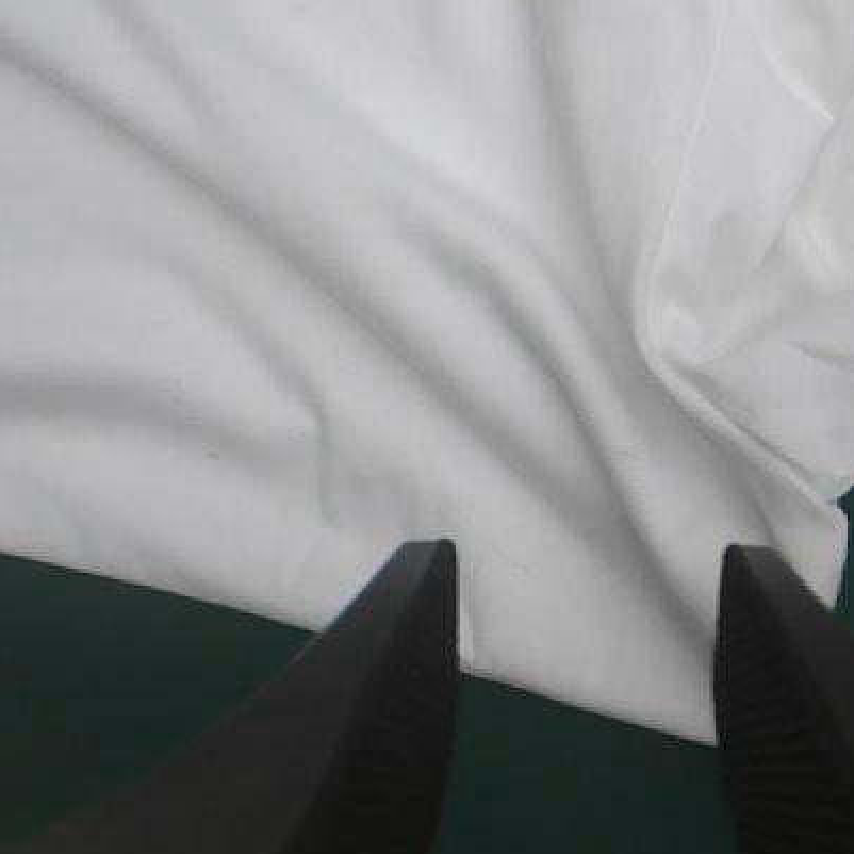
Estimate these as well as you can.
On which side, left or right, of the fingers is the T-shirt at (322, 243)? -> left
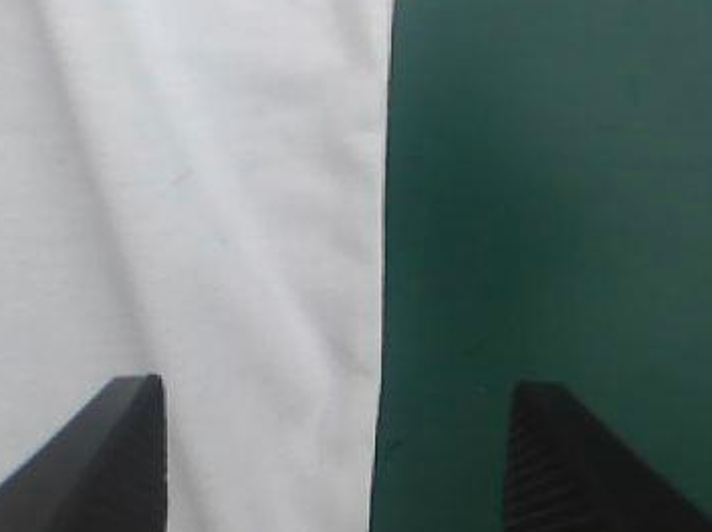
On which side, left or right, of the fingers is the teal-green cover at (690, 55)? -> right
